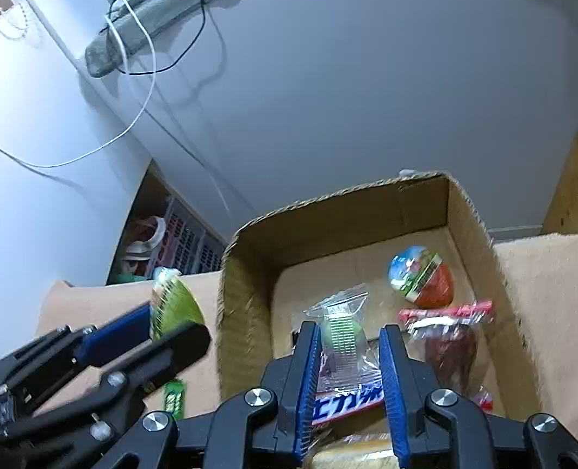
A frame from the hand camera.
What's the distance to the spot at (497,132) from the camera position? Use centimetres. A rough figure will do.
About 56 centimetres
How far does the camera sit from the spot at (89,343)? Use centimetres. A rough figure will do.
About 14 centimetres
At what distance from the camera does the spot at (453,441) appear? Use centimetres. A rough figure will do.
About 6 centimetres
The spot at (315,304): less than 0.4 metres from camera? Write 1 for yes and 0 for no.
1
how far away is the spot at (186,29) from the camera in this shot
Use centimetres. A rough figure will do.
About 47 centimetres
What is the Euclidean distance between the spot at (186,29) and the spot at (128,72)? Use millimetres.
About 129 millimetres
